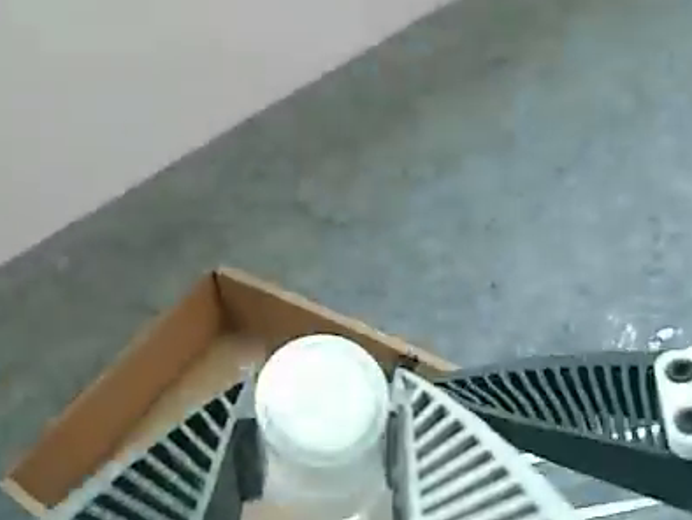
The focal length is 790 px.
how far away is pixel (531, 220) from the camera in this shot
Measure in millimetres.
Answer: ~510 millimetres
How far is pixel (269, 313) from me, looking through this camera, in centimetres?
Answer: ~44.8 centimetres
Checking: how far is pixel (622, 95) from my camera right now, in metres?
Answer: ~0.584 metres
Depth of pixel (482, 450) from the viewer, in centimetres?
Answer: ~11.0 centimetres
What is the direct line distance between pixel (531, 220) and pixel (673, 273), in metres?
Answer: ~0.089 metres
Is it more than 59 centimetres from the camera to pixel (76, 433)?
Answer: no
